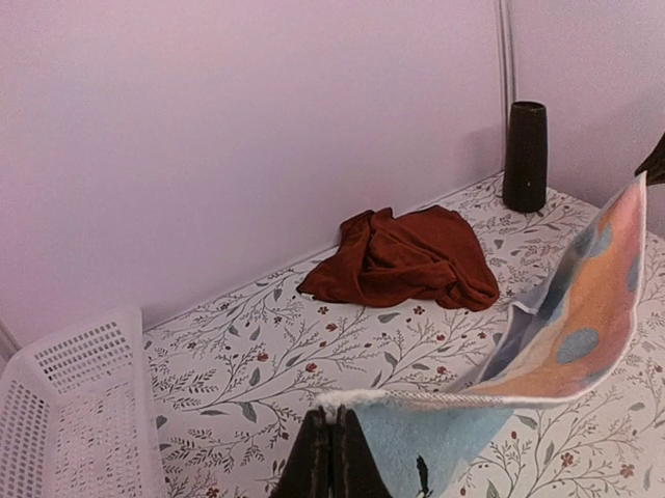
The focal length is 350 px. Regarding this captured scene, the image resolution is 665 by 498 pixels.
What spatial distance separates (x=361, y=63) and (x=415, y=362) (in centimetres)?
49.1

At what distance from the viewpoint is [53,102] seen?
36.7cm

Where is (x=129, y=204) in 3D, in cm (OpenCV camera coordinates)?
(-30.8, -6.1, 48.5)

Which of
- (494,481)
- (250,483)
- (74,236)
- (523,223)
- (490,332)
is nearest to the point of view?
(494,481)

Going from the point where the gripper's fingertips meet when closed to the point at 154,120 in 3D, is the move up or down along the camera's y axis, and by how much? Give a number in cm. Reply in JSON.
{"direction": "up", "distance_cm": 23.3}

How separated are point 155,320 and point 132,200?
0.225 metres

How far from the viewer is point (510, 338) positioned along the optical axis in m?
0.392

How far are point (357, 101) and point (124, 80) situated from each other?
390 millimetres

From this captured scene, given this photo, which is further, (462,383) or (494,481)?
(462,383)

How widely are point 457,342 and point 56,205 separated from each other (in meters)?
0.607

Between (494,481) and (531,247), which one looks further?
(531,247)

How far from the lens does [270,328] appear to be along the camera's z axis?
0.514 meters

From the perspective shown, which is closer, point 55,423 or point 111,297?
point 55,423

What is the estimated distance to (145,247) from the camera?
0.524 metres

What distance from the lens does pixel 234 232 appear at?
1.936ft

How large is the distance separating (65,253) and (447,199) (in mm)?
742

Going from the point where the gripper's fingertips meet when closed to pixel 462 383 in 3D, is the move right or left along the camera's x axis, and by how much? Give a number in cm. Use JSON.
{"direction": "right", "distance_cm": 15.6}

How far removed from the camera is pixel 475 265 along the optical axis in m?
0.526

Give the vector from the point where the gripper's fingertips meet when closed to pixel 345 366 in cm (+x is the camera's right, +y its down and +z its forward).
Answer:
(2.0, 10.3, 33.8)

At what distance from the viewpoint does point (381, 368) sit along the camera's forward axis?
1.372 ft

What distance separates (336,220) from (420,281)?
0.246 m

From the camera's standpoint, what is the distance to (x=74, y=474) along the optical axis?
0.314 metres

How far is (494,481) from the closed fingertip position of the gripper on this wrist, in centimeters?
29.5

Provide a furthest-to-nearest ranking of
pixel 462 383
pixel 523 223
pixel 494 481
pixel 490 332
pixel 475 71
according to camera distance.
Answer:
pixel 475 71
pixel 523 223
pixel 490 332
pixel 462 383
pixel 494 481

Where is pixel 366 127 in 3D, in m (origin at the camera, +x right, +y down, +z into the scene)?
(0.068, -0.215, 0.624)

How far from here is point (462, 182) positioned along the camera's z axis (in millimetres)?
797

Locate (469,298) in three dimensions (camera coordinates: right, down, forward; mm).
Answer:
(197, 76, 470)
